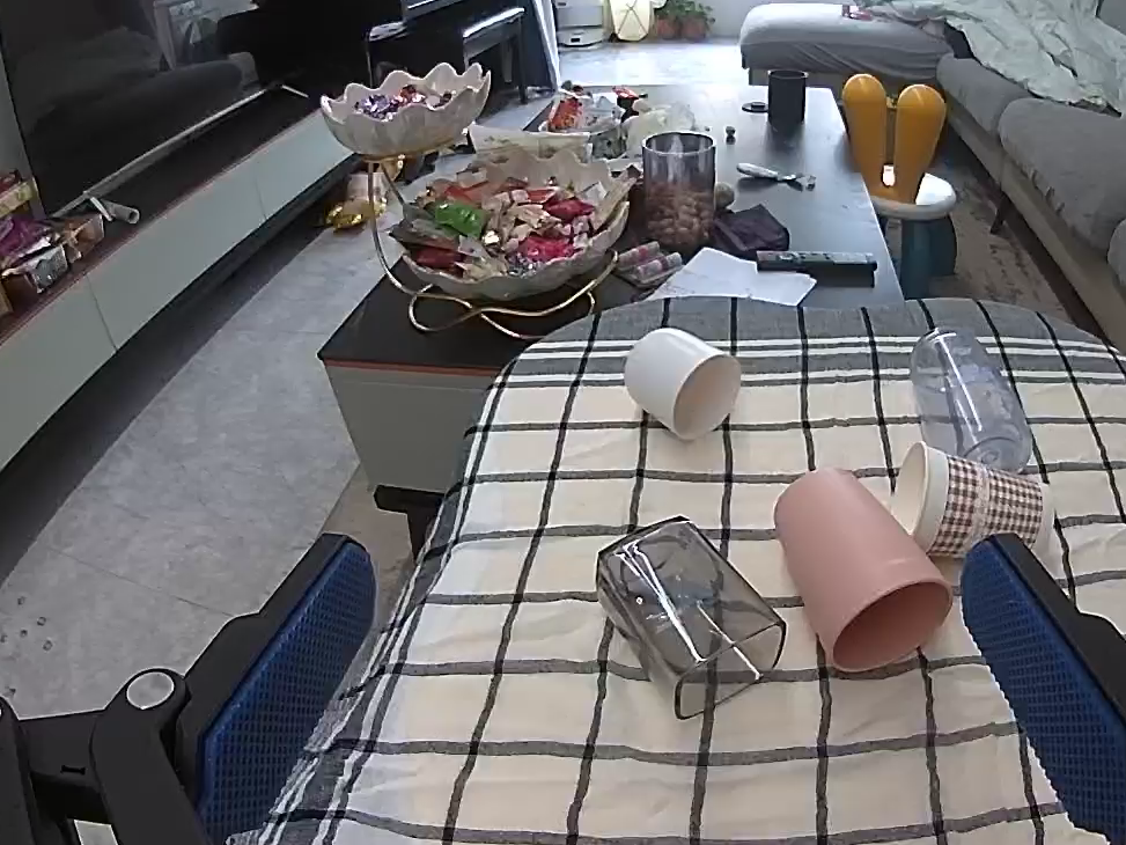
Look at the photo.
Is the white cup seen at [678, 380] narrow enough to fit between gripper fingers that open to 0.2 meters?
Yes.
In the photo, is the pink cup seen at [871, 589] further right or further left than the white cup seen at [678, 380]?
Right.
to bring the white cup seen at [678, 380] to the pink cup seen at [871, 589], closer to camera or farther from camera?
Closer.
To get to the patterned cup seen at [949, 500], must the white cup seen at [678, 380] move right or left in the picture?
Right.
